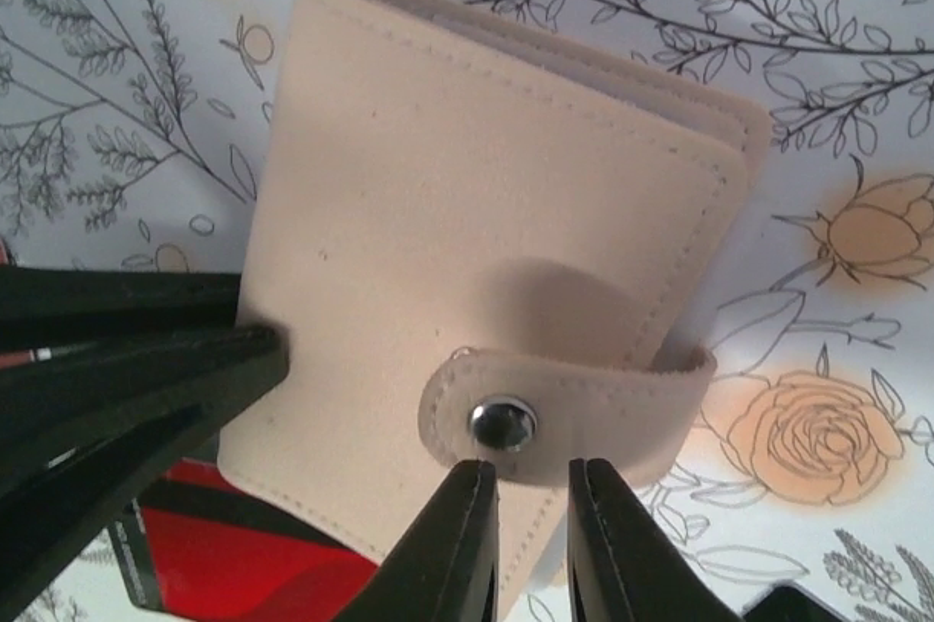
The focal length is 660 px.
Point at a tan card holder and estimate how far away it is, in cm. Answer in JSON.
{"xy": [505, 185], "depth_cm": 9.7}
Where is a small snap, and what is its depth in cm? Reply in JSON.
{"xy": [500, 422], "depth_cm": 9.3}
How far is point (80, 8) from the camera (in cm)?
13.3
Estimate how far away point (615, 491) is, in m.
0.08
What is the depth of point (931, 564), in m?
0.12
